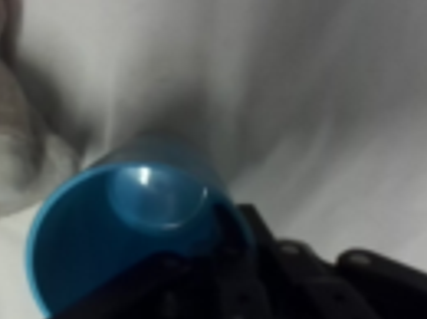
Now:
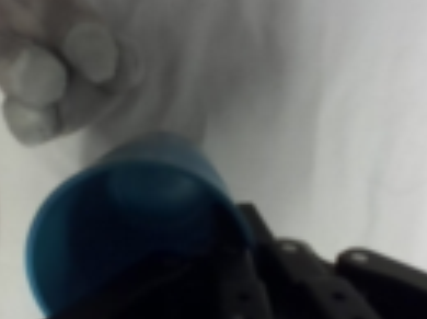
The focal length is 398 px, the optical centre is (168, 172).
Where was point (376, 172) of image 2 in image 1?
hidden
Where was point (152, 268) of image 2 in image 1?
on the gripper
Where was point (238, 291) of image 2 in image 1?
on the gripper
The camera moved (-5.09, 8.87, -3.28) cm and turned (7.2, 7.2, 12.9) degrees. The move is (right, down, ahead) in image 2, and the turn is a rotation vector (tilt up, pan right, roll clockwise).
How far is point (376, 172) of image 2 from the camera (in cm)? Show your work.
In image 1: hidden, so can't triangulate
Depth ≈ 26.7 cm
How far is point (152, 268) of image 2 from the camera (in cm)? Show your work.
In image 1: it moves with the camera, so can't triangulate
Depth ≈ 11.1 cm
